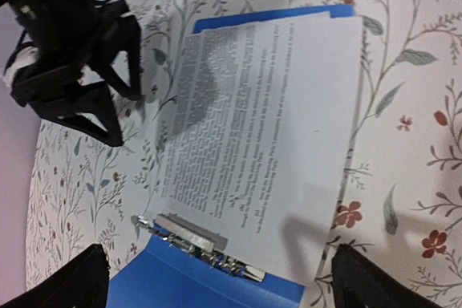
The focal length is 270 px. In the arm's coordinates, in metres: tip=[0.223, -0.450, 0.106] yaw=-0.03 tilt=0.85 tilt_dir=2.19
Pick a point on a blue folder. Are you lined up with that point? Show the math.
Blue folder: at (164, 285)
Where the gripper would land if lowered straight down: (301, 224)
Offset right in the picture ≈ -0.115 m
Offset up in the picture ≈ -0.064 m
Picture right, in the arm's axes = (cos(yaw), sin(yaw)) = (cos(-0.03), sin(-0.03)) = (1.000, -0.030)
Picture up, in the arm's axes = (-sin(yaw), cos(yaw)) = (0.030, 1.000)
Move = offset right × picture right + offset up × picture up = -0.115 × (1.000, -0.030) + (-0.064) × (0.030, 1.000) = (-0.117, -0.061) m
Target = tip + move = (0.223, -0.450) + (-0.117, -0.061) = (0.106, -0.511) m
Distance to move = √((-0.117)² + (-0.061)²) = 0.132 m
Lined up (within 0.02 m)? 0.132 ≥ 0.02, so no
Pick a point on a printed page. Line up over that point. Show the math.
Printed page: at (258, 143)
Where the gripper would land if lowered straight down: (301, 224)
Offset right in the picture ≈ -0.033 m
Offset up in the picture ≈ 0.060 m
Picture right, in the arm's axes = (cos(yaw), sin(yaw)) = (cos(-0.03), sin(-0.03)) = (1.000, -0.030)
Picture up, in the arm's axes = (-sin(yaw), cos(yaw)) = (0.030, 1.000)
Move = offset right × picture right + offset up × picture up = -0.033 × (1.000, -0.030) + 0.060 × (0.030, 1.000) = (-0.031, 0.061) m
Target = tip + move = (0.223, -0.450) + (-0.031, 0.061) = (0.192, -0.389) m
Distance to move = √((-0.031)² + 0.061²) = 0.068 m
Lined up before the move (within 0.02 m)? 0.068 ≥ 0.02, so no
